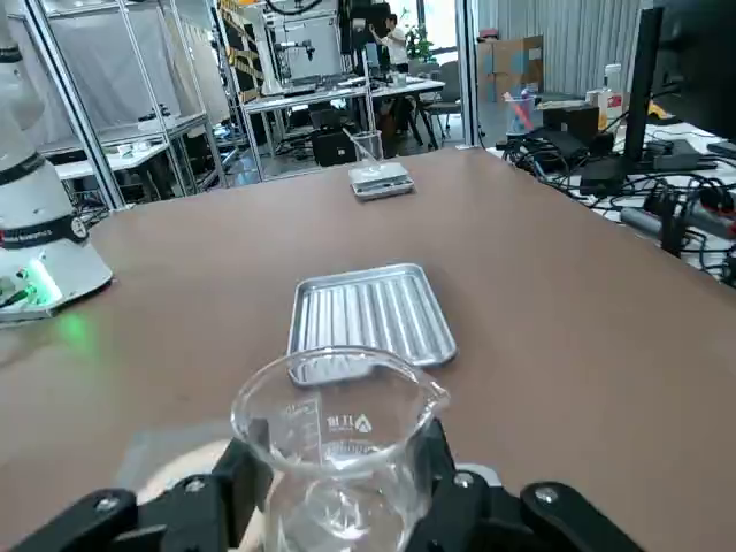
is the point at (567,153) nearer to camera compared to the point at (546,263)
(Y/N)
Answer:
N
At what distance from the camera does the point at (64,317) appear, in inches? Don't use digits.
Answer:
thirty inches
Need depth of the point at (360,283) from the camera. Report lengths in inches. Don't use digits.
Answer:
twenty-seven inches
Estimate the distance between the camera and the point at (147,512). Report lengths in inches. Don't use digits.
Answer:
four inches
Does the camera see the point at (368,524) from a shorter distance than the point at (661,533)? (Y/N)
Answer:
Y
